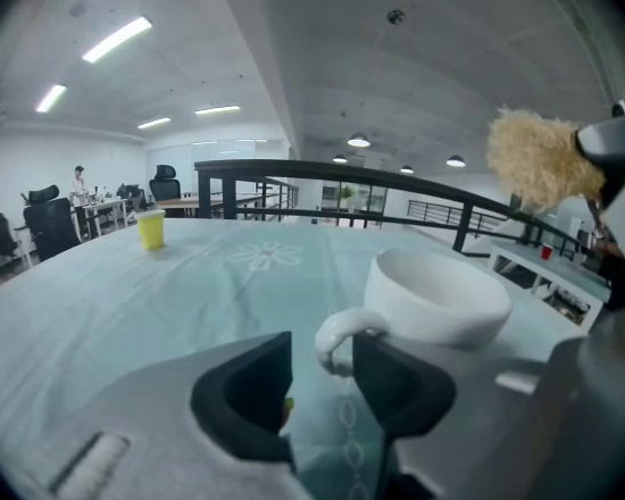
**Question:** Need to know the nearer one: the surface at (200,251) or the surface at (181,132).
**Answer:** surface at (200,251)

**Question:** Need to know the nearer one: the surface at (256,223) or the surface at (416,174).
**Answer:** surface at (256,223)

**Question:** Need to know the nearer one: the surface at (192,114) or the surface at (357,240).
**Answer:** surface at (357,240)

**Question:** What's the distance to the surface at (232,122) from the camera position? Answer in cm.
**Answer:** 396

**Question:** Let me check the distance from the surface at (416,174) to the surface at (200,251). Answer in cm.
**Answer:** 720

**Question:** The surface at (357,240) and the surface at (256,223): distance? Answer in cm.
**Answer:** 37

